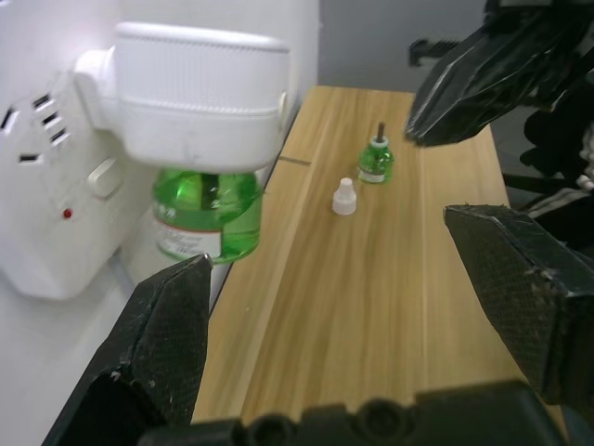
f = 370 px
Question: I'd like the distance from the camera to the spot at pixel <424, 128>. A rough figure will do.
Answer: 13 centimetres

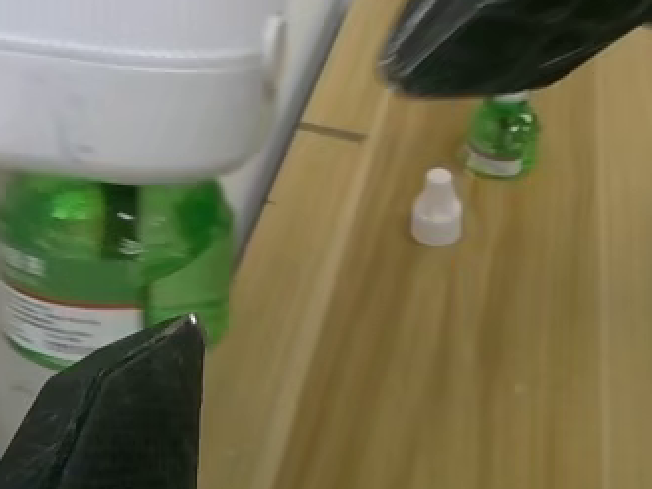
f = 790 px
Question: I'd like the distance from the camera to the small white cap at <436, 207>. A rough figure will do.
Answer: 41 centimetres

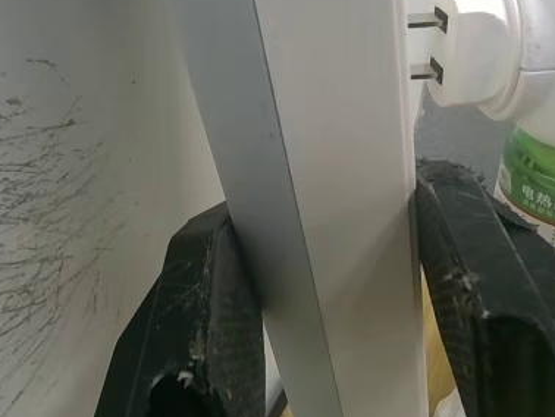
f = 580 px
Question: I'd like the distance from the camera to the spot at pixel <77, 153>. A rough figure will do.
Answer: 11 centimetres

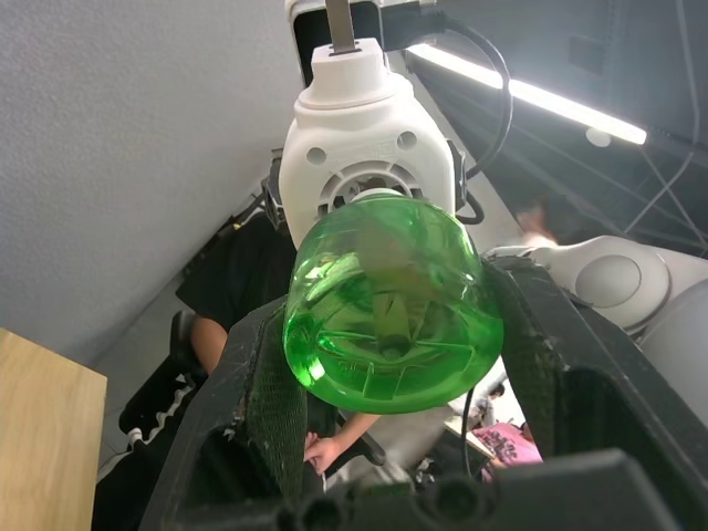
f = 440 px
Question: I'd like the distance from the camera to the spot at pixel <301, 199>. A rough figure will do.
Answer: 14 centimetres

